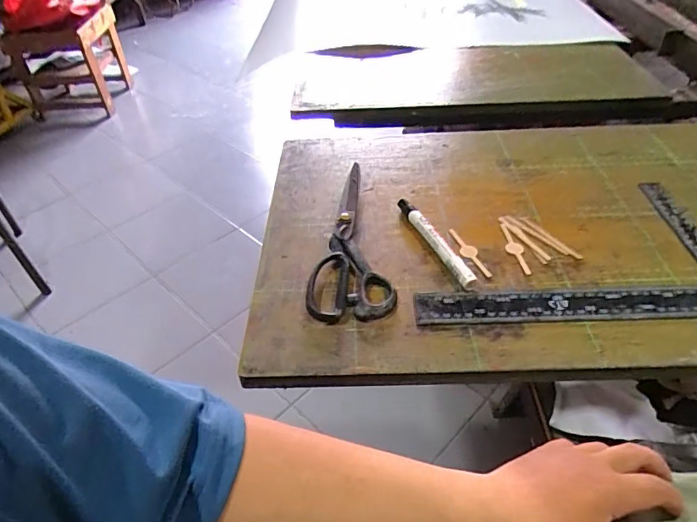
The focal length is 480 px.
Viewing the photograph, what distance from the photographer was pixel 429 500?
10.81 inches

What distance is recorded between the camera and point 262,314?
44.8 centimetres

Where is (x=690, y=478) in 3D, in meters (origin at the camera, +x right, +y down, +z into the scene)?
(0.229, 0.146, 0.322)

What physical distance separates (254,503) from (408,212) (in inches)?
13.91

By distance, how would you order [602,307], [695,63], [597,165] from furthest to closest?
[695,63] → [597,165] → [602,307]

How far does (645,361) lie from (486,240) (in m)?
0.183

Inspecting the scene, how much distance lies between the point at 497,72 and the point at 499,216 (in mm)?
463

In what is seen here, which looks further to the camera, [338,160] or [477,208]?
[338,160]

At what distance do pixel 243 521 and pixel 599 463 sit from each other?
8.29 inches

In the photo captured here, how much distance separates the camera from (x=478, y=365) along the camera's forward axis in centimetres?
39.6

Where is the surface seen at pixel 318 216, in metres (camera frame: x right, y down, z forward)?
(-0.034, -0.052, 0.554)

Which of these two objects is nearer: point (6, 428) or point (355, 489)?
point (6, 428)

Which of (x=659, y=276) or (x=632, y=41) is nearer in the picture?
(x=659, y=276)

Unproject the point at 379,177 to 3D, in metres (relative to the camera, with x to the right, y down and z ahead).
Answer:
(0.040, -0.108, 0.621)

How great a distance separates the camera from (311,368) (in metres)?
0.400

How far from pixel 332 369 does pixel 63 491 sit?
22.4 centimetres

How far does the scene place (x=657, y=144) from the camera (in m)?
0.654

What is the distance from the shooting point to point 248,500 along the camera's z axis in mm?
267

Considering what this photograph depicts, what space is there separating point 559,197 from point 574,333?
207 millimetres

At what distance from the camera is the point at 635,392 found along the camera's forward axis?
105.2 cm

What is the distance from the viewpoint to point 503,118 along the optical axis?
78.9cm

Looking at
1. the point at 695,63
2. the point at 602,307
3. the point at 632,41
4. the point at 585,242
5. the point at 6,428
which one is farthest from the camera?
the point at 632,41

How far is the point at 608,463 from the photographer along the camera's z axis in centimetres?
28.6
